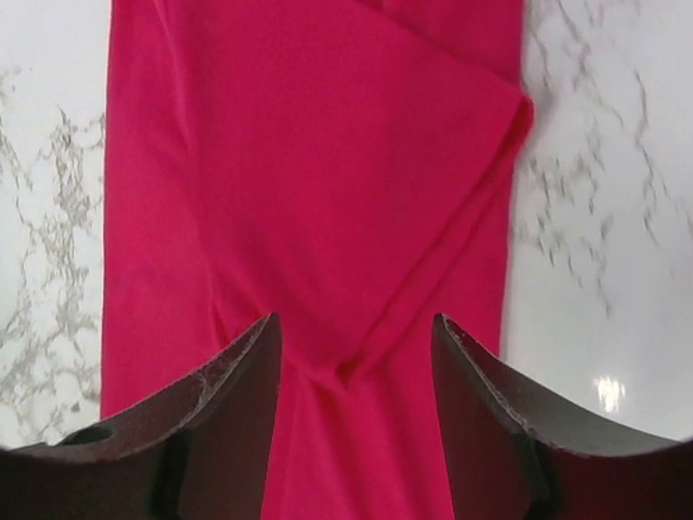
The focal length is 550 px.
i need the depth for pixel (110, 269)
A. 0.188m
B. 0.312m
B

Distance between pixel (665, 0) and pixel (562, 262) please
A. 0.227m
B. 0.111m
B

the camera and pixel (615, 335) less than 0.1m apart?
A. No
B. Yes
A

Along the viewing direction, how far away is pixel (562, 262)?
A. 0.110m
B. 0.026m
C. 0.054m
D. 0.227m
D

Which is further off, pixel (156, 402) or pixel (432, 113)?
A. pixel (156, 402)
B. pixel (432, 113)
B

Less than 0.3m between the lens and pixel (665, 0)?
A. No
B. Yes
B

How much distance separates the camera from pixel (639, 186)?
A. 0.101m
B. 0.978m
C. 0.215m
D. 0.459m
C

